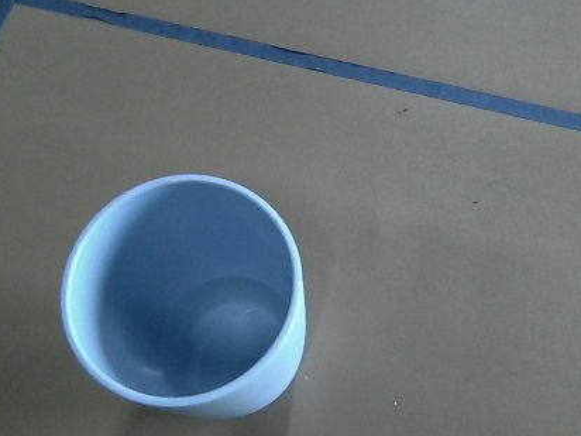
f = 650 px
- In this image, is the blue cup @ [184, 294] narrower than 0.04 m?
1) No
2) Yes
- 1)
- The blue cup @ [184, 294] is how far from the camera?
1) 2.394 m
2) 0.301 m
3) 0.601 m
4) 1.200 m
- 2)
